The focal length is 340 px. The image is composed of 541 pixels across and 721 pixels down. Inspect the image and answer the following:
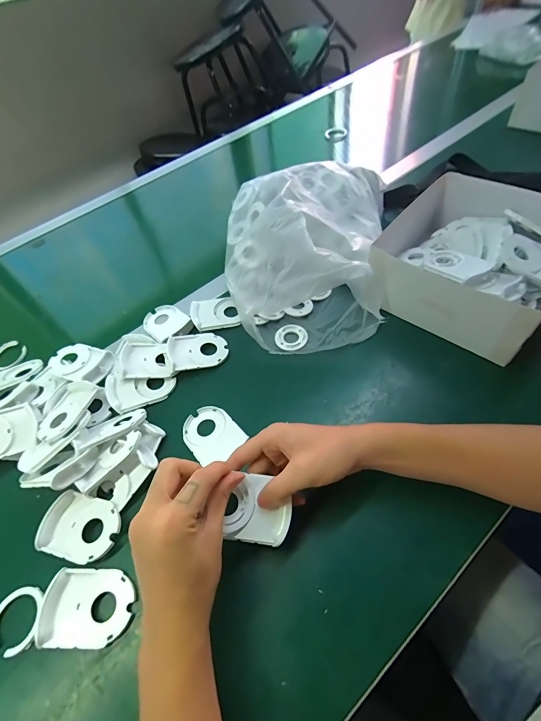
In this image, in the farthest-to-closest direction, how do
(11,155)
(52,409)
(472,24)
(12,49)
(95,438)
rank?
(11,155), (12,49), (472,24), (52,409), (95,438)

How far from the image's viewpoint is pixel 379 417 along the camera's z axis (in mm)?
390

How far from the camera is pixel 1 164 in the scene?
165.4 centimetres

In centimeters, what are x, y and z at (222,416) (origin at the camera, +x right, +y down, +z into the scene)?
(-5.8, 6.8, 40.8)

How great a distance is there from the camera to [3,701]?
0.285 m

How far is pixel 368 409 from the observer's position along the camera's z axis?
395 millimetres

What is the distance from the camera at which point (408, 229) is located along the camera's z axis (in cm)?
52.4

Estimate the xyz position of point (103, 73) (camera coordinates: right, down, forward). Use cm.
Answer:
(-81.1, -139.8, 164.3)

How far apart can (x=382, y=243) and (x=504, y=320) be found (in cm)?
22.4

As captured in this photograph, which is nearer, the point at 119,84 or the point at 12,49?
the point at 12,49

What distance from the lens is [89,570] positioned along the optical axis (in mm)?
326

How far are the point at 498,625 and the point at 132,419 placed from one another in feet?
1.620

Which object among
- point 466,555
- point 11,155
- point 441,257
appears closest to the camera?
point 466,555

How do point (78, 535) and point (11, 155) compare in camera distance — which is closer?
point (78, 535)

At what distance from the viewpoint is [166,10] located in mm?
1471

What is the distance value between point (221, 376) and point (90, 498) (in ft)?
0.656

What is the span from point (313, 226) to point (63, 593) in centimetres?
49.0

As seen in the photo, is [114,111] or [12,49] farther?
[114,111]

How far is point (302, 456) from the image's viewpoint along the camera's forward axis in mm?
292

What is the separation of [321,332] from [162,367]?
0.725ft

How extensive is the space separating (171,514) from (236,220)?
0.431m

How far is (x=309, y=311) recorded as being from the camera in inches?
19.30

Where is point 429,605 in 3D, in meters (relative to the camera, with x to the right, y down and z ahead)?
(0.134, 0.206, 0.285)
